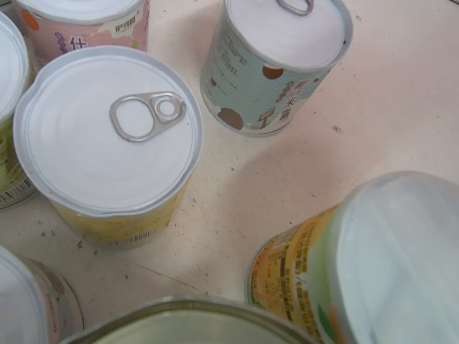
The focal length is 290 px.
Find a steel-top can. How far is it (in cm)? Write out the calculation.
Position in the image: (106, 115)
Edges: (48, 197), (182, 79)
Apparent size = √((182 − 48)² + (197 − 79)²) = 179 px
True size ≈ 7.5 cm
Distance = focal length × true size / apparent size = 290 × 7.5 / 179 = 12.2 cm
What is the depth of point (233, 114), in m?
0.189
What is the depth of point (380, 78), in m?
0.244
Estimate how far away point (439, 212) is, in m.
0.100
